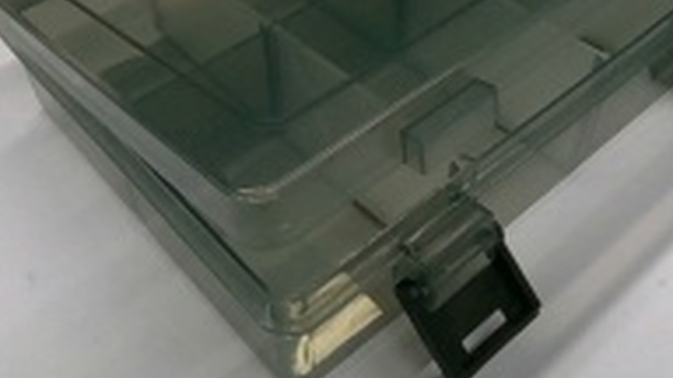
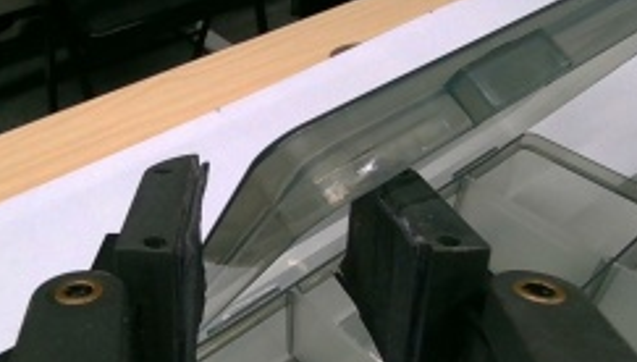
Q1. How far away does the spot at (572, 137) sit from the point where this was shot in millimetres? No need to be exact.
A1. 348

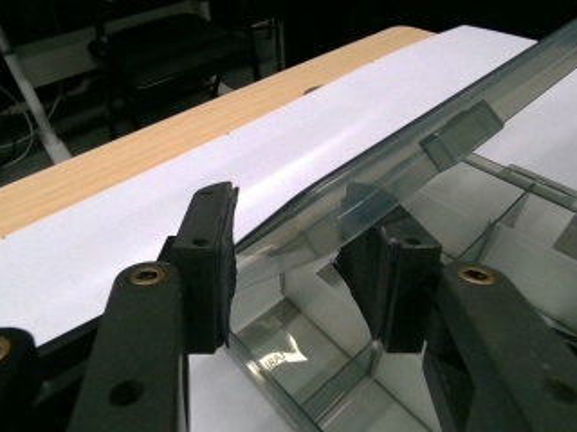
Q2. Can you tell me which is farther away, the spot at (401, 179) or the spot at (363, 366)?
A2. spot at (363, 366)

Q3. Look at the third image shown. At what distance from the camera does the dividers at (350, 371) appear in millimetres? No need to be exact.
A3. 169

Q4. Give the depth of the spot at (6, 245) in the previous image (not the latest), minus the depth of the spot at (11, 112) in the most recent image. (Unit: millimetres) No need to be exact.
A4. -1241

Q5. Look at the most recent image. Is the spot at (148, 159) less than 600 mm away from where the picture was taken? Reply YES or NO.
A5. YES

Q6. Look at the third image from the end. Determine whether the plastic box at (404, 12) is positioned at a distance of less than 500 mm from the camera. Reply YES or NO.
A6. YES

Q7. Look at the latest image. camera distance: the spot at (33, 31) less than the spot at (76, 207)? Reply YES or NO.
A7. NO

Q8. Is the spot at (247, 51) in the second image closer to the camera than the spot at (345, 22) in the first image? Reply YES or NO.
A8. NO

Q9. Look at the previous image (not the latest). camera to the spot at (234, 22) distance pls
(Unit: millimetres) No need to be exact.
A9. 1828

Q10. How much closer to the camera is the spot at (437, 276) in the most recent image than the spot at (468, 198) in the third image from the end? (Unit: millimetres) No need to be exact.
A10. 81

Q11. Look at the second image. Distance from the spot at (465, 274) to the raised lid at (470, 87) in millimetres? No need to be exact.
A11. 37

